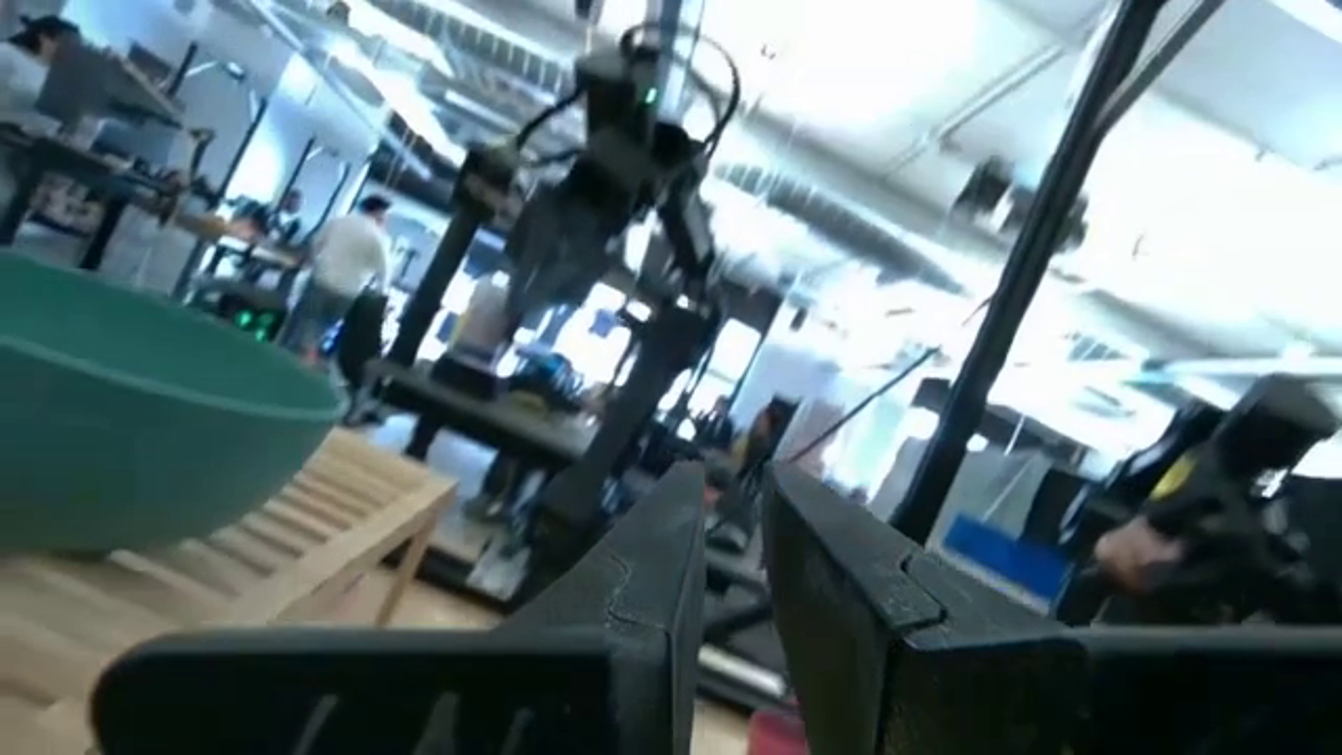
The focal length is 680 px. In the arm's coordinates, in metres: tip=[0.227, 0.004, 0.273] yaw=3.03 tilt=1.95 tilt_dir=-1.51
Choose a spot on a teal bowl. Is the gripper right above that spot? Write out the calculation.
Teal bowl: at (164, 418)
Where the gripper would land: below the picture
Error right in the picture: about -0.147 m
Error up in the picture: about 0.079 m
Picture right, in the arm's axes = (cos(yaw), sin(yaw)) = (cos(3.03), sin(3.03)) = (-0.994, 0.111)
Picture up, in the arm's axes = (-sin(yaw), cos(yaw)) = (-0.111, -0.994)
Move = error right * picture right + error up * picture up = -0.147 * (-0.994, 0.111) + 0.079 * (-0.111, -0.994) = (0.137, -0.095) m
Goal = tip + move = (0.227, 0.004) + (0.137, -0.095) = (0.364, -0.091) m
Distance to move = sqrt(0.137^2 + (-0.095)^2) = 0.167 m
Lined up (within 0.02 m)? 0.167 >= 0.02, so no
